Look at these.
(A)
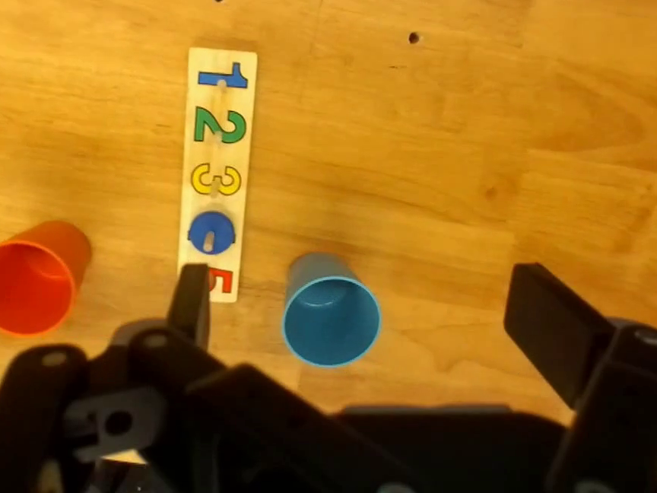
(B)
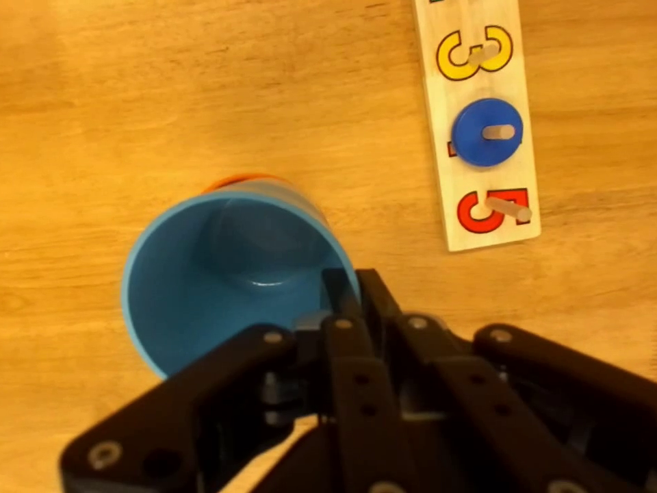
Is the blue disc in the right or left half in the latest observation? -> right
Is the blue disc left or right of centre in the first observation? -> left
